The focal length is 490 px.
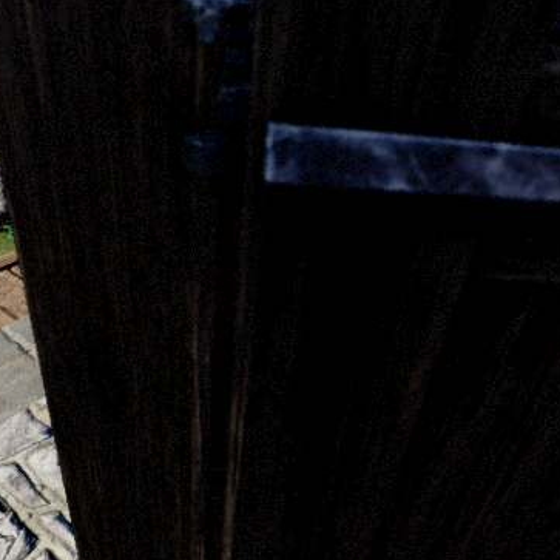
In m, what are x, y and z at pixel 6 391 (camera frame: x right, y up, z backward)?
(-1.25, -0.50, -2.38)

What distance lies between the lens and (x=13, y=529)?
1.89 meters

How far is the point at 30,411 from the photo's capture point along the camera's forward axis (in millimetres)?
2308

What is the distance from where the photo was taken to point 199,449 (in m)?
0.61

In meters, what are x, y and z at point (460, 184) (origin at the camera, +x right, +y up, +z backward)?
(0.10, 0.05, -0.26)

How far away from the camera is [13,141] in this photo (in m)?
0.57

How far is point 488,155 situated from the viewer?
257mm

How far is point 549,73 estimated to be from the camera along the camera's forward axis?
243 mm

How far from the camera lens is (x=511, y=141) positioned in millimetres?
261

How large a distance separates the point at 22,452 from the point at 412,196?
2.31m

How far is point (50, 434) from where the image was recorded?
7.29 feet

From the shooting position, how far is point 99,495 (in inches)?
34.9

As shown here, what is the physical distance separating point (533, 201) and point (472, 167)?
1.7 inches

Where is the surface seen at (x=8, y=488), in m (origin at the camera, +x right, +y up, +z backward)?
(-1.04, -0.79, -2.01)
